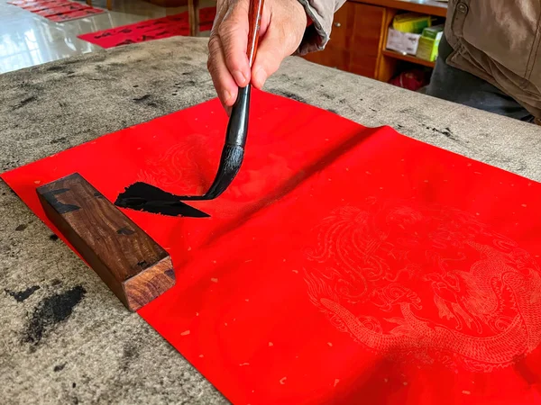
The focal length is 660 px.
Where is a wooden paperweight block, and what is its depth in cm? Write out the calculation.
Position in the image: (107, 241)
Edge pixels: (50, 184), (160, 293)
Size in the image = sqrt((160 - 50)^2 + (293 - 184)^2) = 155 px
Real size: about 15.5 cm
Depth = focal length * real size / size in the image = 660 * 15.5 / 155 = 66.0 cm
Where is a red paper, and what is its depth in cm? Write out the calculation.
Position in the image: (150, 29)
Edge pixels: (79, 38), (215, 16)
Size in the image = sqrt((215 - 79)^2 + (38 - 16)^2) = 138 px
Real size: about 61.7 cm
Depth = focal length * real size / size in the image = 660 * 61.7 / 138 = 295.1 cm
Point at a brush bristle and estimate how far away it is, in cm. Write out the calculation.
Position in the image: (226, 170)
Edge pixels: (209, 199), (239, 146)
Size in the image = sqrt((239 - 209)^2 + (199 - 146)^2) = 61 px
Real size: about 7.2 cm
Depth = focal length * real size / size in the image = 660 * 7.2 / 61 = 77.9 cm
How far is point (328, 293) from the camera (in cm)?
65.2
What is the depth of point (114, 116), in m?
0.971
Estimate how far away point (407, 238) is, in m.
0.714
